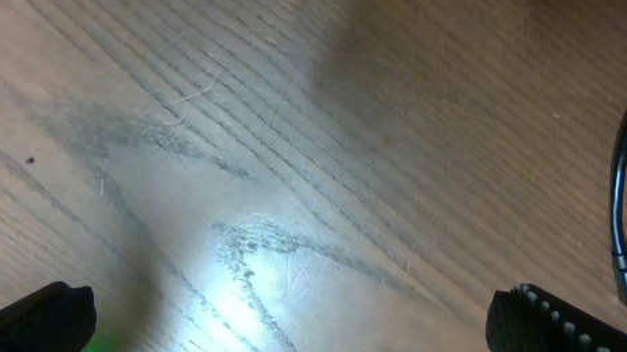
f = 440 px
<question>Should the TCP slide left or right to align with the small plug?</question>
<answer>Right</answer>
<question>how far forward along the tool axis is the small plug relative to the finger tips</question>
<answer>7.7 centimeters</answer>
